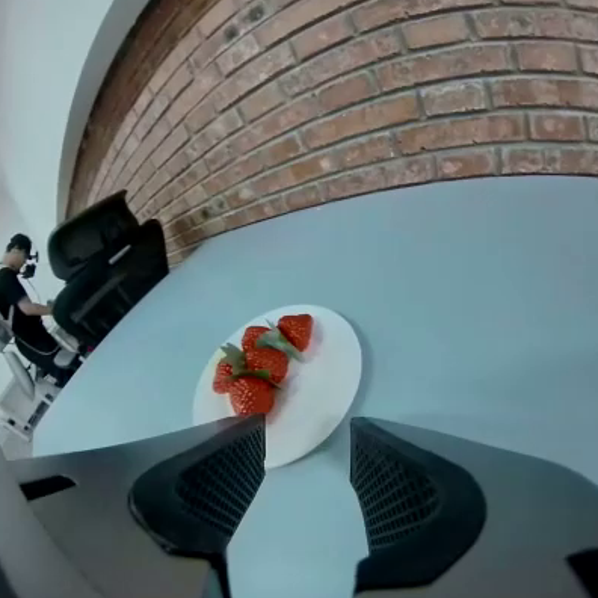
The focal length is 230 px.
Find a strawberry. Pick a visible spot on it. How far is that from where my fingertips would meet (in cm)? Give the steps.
Where the fingertips would meet: pixel (293, 412), depth ≈ 10.7 cm
Strawberry: pixel (252, 396), depth ≈ 15.0 cm
Ahead = object depth - fingertip depth = 15.0 - 10.7 = 4.3 cm
Right of the fingertips ≈ -3.1 cm
Down from the fingertips ≈ 1.0 cm
Straight-line distance = √(ahead² + right² + down²) = √(4.3² + (-3.1)² + 1.0²) = 5.4 cm
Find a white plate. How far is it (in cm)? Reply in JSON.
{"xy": [316, 393], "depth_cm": 15.4}
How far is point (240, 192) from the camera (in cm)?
58.6
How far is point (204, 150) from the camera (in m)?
0.527
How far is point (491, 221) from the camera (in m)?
0.230
